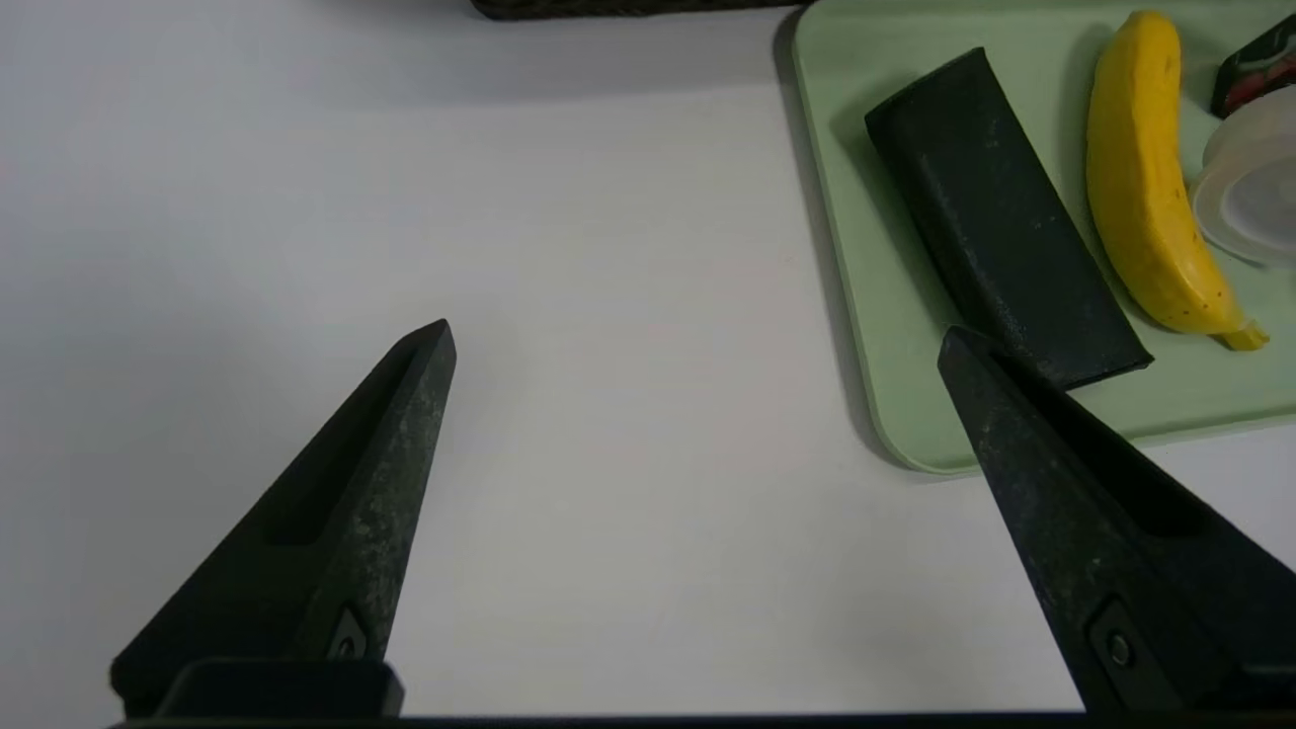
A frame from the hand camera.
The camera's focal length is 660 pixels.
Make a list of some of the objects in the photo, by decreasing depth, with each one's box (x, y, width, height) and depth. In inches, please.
- green tray: [794, 0, 502, 473], 14.5 in
- yellow banana: [1086, 11, 183, 339], 12.9 in
- black rectangular block: [866, 49, 286, 339], 12.4 in

